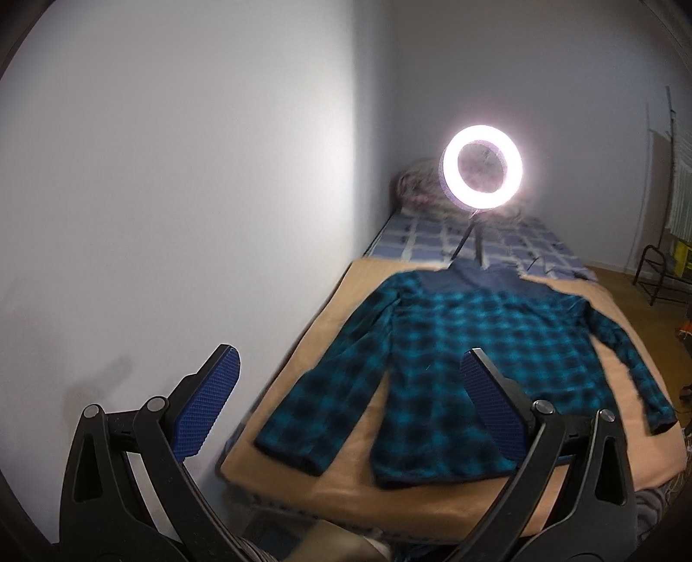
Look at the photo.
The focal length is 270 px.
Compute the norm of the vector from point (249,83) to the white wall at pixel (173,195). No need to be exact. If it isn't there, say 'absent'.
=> 19 centimeters
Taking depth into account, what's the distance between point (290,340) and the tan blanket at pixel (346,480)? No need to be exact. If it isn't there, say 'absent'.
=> 31 centimeters
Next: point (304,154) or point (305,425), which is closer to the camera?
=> point (305,425)
